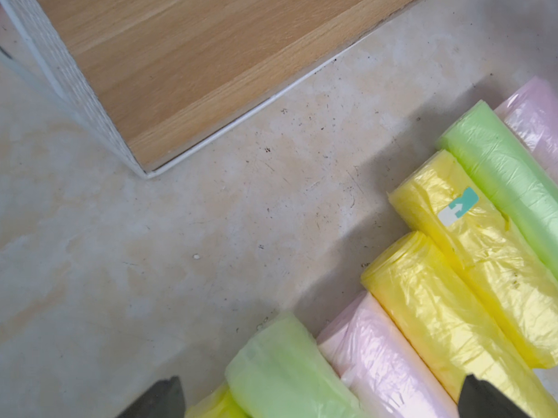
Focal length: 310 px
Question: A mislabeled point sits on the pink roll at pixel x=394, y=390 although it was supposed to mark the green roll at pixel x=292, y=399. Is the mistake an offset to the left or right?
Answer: right

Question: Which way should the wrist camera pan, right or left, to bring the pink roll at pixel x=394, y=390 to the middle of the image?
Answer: right

